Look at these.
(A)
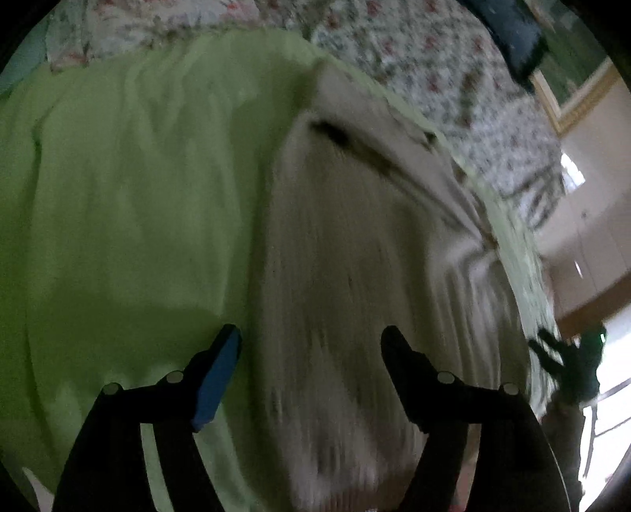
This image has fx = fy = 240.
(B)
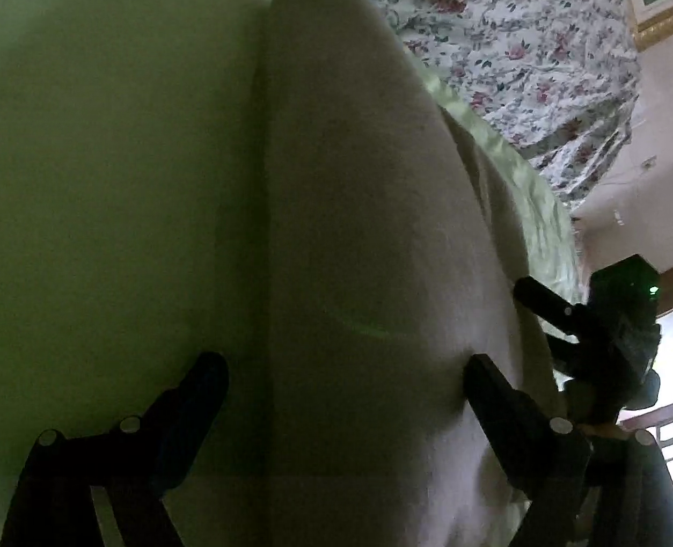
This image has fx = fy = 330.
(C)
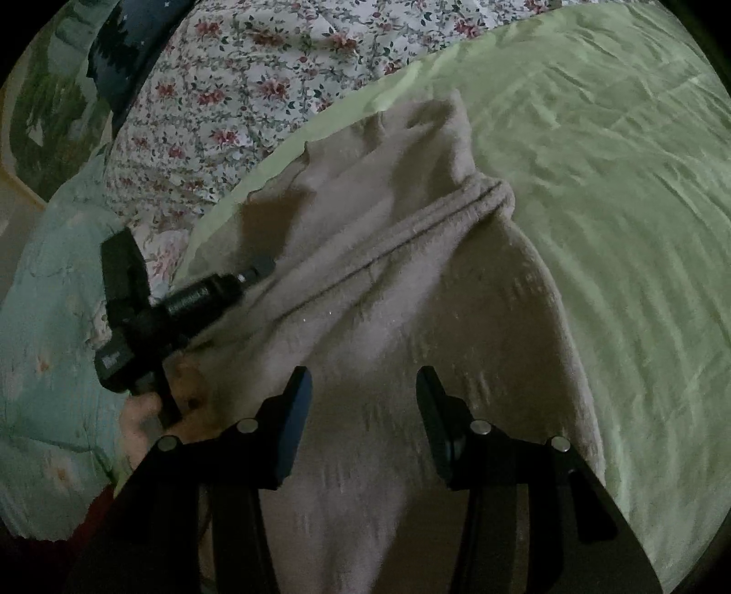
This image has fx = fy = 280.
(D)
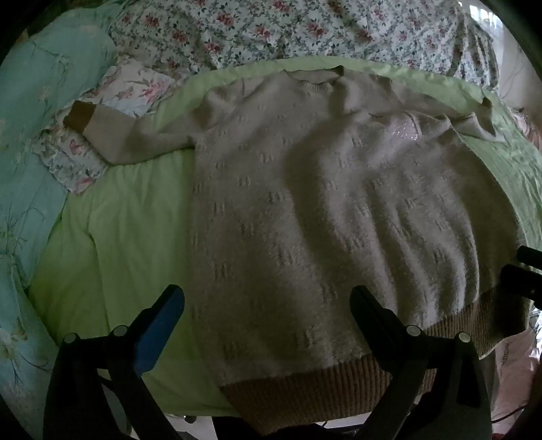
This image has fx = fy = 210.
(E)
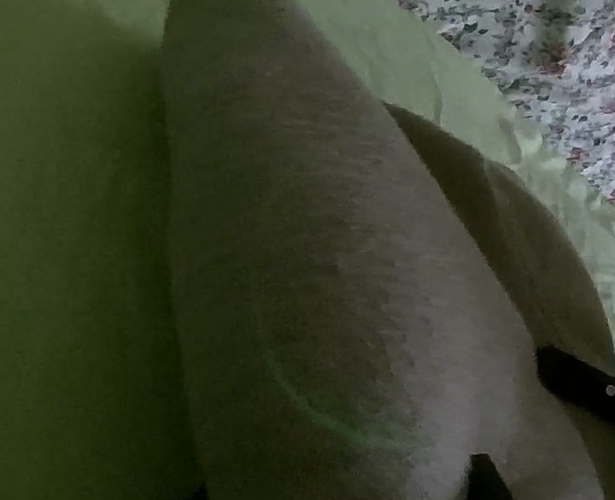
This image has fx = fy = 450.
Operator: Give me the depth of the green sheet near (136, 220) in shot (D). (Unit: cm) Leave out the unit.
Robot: 25.5
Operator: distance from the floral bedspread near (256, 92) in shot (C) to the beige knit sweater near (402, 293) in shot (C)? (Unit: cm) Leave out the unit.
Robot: 44.7
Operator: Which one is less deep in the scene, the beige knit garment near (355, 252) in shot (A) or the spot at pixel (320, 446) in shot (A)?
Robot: spot at pixel (320, 446) in shot (A)
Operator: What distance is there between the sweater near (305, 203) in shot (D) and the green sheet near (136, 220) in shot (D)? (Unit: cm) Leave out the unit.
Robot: 23.1
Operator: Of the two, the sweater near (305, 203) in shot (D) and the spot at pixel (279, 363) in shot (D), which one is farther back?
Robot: sweater near (305, 203) in shot (D)
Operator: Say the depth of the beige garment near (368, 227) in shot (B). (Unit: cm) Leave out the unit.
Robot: 10.3
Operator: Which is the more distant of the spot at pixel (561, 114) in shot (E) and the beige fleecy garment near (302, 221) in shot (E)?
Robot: spot at pixel (561, 114) in shot (E)
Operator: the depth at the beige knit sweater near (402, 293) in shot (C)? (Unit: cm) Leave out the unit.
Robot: 17.7
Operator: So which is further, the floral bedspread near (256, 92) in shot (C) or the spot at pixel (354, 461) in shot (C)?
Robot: floral bedspread near (256, 92) in shot (C)
